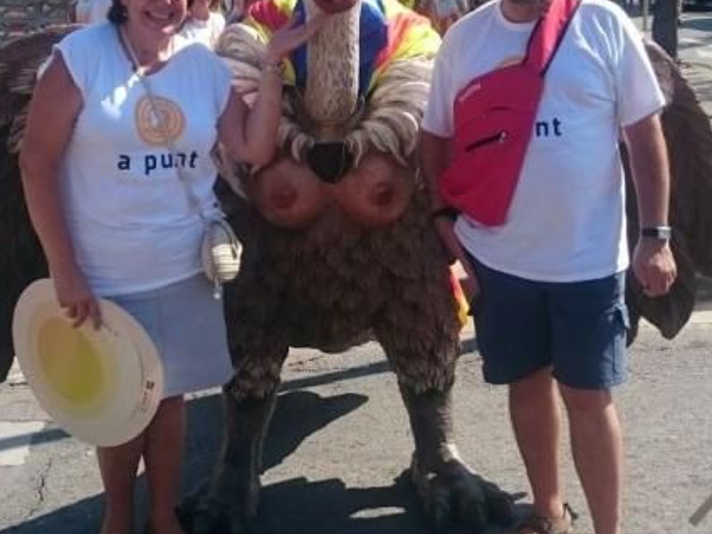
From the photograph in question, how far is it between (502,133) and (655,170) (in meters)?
0.41

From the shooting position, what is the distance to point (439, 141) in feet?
11.6

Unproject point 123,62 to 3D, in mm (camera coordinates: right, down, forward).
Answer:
(-601, -528, 3369)

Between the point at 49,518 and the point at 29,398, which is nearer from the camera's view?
the point at 49,518

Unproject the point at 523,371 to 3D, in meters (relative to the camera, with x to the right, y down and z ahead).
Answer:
(0.45, 0.28, 3.51)

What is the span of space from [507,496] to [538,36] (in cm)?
157

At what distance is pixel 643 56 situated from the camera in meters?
3.33

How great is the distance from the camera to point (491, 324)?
349cm

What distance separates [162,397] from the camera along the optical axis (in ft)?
11.3

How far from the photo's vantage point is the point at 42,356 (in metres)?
3.52

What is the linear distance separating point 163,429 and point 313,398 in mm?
1708

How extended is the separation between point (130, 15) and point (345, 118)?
0.66 meters

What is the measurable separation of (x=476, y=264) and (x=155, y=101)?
95 cm

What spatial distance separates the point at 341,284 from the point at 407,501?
829mm

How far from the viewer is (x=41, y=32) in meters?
3.85

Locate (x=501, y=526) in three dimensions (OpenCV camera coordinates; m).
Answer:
(0.44, 0.79, 4.03)

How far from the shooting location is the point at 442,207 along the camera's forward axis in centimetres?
362

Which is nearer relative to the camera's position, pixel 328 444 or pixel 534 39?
pixel 534 39

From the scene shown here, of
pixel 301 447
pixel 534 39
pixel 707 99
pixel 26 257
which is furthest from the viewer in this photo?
pixel 707 99

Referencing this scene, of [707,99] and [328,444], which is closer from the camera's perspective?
[328,444]

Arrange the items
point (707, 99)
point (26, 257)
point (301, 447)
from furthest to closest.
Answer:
point (707, 99) > point (301, 447) > point (26, 257)

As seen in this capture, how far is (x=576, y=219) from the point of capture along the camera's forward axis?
3.28m

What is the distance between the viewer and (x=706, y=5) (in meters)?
36.0
